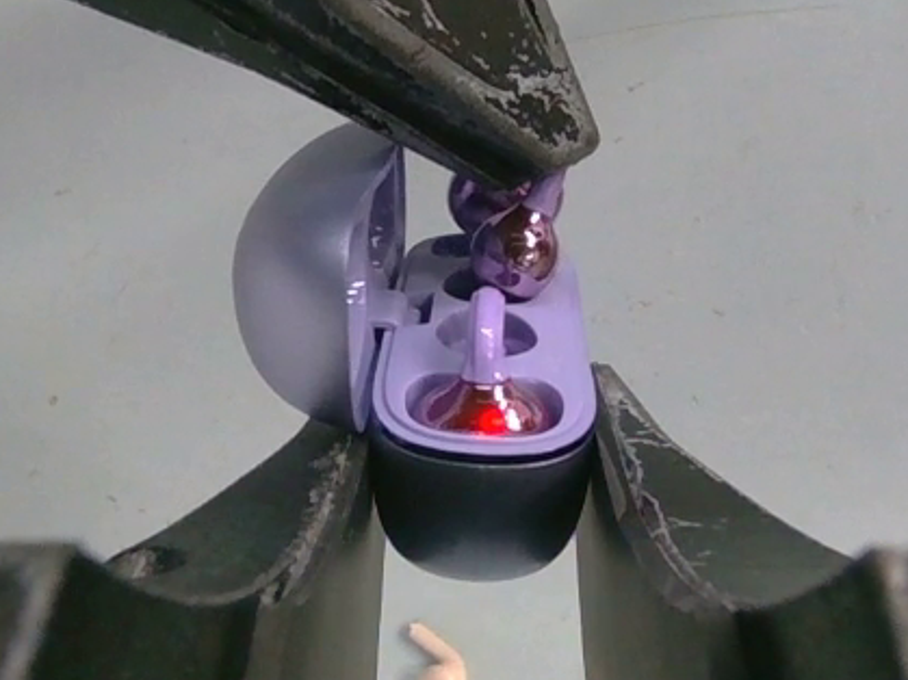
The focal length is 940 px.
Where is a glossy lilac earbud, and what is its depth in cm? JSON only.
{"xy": [512, 243], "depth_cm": 12.2}
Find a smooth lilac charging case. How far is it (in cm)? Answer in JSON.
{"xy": [352, 310], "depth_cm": 10.2}
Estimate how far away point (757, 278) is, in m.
0.368
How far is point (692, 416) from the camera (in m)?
0.356
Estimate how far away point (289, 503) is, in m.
0.086
